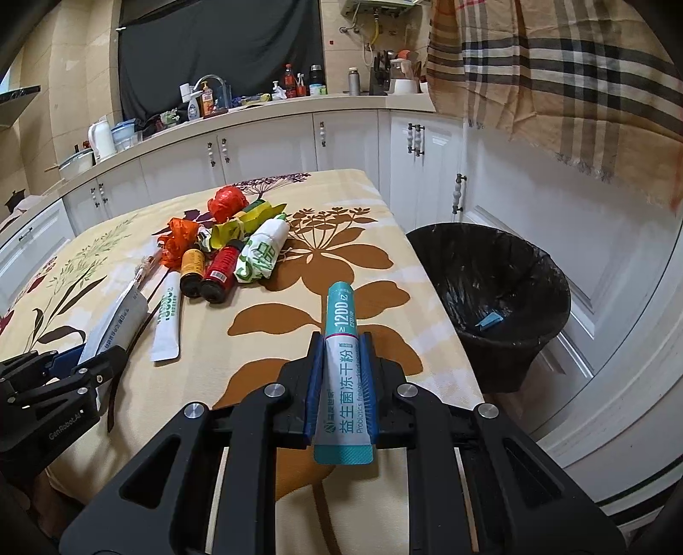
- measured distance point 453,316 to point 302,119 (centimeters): 104.2
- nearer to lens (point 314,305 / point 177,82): point 314,305
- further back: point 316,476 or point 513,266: point 513,266
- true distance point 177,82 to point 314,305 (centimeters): 199.2
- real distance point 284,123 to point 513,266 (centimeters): 106.2
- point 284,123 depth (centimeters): 101.3
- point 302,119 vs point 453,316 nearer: point 453,316
